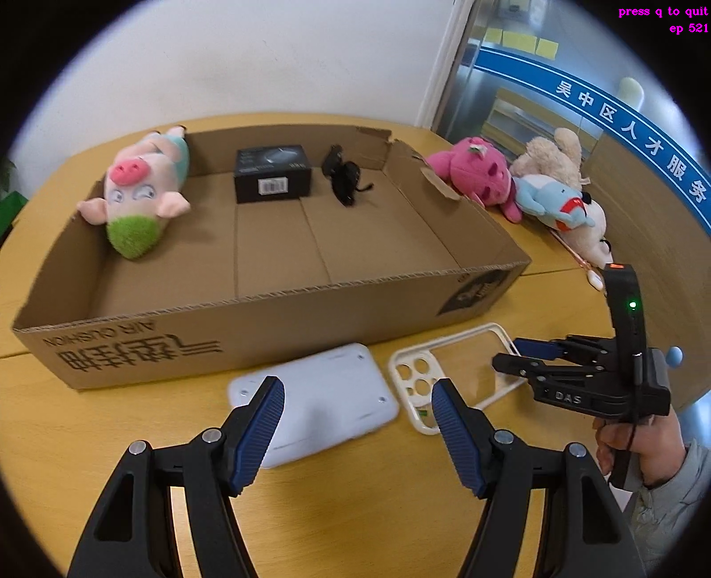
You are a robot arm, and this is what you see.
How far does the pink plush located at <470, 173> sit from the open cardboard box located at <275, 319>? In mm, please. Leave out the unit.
451
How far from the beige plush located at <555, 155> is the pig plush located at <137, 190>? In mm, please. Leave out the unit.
717
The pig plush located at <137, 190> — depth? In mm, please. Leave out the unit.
183
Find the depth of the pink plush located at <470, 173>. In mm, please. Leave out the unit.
425
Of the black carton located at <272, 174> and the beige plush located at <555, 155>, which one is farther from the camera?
beige plush
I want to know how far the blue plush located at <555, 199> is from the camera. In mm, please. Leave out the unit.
395
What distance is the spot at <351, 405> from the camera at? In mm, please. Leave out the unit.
170
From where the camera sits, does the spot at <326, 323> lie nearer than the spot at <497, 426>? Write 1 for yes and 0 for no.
1
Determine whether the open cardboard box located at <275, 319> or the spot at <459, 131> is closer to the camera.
open cardboard box located at <275, 319>
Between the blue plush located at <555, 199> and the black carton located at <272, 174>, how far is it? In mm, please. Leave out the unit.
503
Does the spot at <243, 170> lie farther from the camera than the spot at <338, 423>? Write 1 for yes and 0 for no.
1
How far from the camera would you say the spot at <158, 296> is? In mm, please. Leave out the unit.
201
